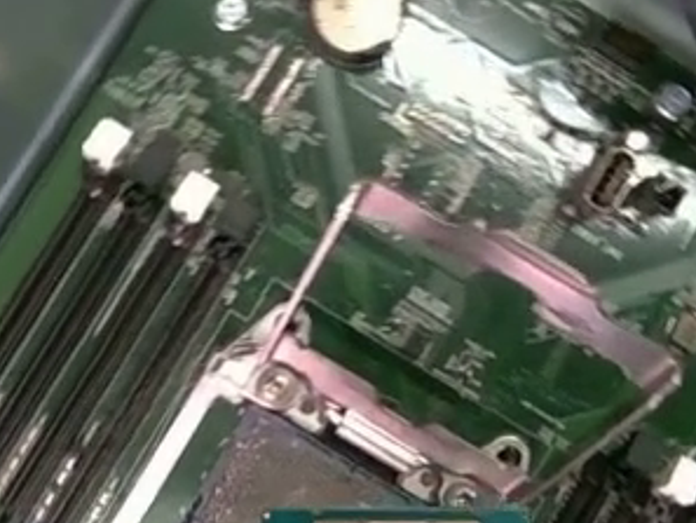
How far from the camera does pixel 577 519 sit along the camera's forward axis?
199 mm

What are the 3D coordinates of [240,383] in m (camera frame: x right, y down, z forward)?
(-0.023, 0.026, 0.199)

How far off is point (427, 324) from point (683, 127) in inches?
2.90

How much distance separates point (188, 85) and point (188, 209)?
34 millimetres

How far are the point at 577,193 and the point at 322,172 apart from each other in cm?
5.7

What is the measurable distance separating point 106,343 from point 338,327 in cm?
5.0

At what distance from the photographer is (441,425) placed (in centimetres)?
20.4

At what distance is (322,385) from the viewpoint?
19.6 centimetres

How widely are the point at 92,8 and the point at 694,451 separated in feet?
0.52

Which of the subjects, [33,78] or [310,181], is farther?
[310,181]

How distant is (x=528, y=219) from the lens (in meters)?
0.21

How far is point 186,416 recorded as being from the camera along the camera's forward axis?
0.20 metres

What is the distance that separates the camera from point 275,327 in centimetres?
19.9

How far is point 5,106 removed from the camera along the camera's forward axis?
0.17 meters

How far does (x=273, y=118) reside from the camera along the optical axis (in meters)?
0.21

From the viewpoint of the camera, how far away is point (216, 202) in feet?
0.62

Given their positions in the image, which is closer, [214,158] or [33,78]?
[33,78]

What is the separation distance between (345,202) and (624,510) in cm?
8.9

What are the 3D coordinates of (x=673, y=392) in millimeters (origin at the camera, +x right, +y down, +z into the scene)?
(72, 29, 206)

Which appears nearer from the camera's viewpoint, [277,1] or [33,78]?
[33,78]

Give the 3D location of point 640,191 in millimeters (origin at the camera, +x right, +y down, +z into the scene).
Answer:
(65, -16, 205)
